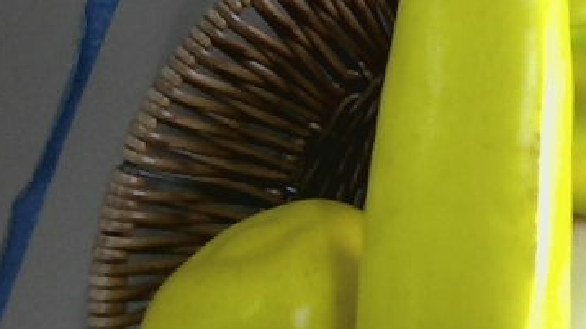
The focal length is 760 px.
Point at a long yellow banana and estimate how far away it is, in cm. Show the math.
Position in the image: (468, 200)
Endpoints: (370, 170), (570, 176)
Span in the image = √((570 - 370)² + (176 - 170)²) = 200 px
True span ≈ 3.9 cm
Distance = focal length · true span / span in the image = 760 · 3.9 / 200 = 14.8 cm
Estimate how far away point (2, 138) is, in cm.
23.9
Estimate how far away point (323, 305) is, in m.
0.16
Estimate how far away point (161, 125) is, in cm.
20.3
